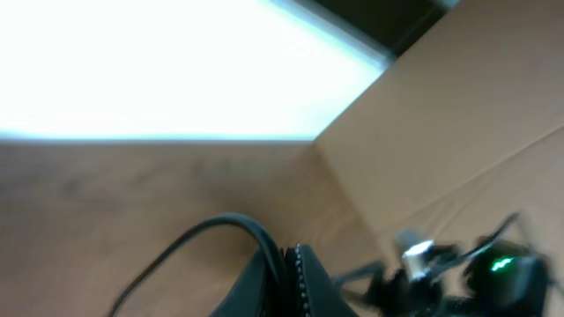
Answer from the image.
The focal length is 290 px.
### Tell which is farther away: point 269,174 or point 85,223.
Point 269,174.

### the depth at point 244,92? A rough figure will do.
651 mm.

### Less than 300 mm between the lens and point 381,305?
No.

### Does point 441,166 fall at a range of less than 1200 mm from the camera?
Yes.

### Depth estimate for point 354,257, please. A rough figure will do.
830 mm.

